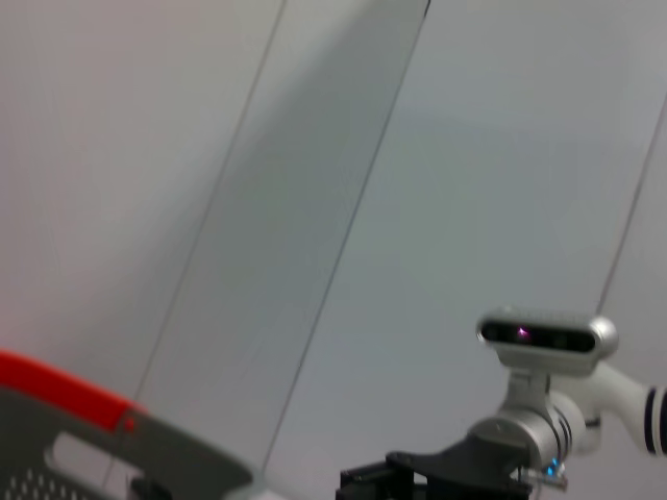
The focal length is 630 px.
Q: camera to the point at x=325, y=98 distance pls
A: 38.2 inches
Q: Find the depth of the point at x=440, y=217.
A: 37.8 inches
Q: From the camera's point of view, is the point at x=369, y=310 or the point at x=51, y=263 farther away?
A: the point at x=369, y=310
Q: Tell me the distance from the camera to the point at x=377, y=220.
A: 39.3 inches
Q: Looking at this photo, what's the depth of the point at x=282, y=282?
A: 40.5 inches
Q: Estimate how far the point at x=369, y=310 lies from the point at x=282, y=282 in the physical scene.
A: 6.0 inches
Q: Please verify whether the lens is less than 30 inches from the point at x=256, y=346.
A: no
